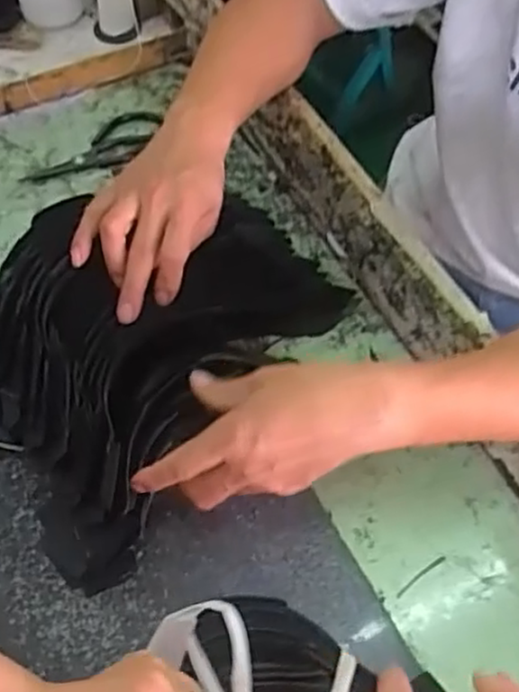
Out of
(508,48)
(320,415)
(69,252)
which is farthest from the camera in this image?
(508,48)

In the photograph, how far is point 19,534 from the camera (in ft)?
1.817

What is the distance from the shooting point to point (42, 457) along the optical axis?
593mm

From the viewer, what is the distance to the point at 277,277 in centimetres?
60.9

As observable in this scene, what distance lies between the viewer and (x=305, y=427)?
483 millimetres

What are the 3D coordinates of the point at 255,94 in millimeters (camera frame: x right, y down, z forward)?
(-9, -230, 711)

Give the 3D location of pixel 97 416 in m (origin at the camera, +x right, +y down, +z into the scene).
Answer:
(-0.127, 0.056, 0.536)

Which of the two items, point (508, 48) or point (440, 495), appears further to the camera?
point (508, 48)

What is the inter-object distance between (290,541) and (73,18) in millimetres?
753

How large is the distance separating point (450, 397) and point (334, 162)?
328 millimetres

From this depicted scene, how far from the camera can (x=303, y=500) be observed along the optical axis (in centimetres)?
59.4

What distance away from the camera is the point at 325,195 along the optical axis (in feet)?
2.556

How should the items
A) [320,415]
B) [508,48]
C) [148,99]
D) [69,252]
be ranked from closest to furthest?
1. [320,415]
2. [69,252]
3. [508,48]
4. [148,99]

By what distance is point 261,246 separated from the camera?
2.069 ft

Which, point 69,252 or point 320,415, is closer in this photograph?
point 320,415

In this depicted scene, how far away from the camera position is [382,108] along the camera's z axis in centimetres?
212.3

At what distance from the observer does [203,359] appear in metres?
0.590

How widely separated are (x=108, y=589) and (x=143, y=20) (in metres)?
0.736

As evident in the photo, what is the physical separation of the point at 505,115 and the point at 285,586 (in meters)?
0.522

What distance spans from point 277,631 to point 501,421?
21.3 centimetres

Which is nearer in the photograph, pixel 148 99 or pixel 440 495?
pixel 440 495

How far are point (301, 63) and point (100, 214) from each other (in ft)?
1.021

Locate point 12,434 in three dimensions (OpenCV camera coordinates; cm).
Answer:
(-21.6, 7.8, 58.9)
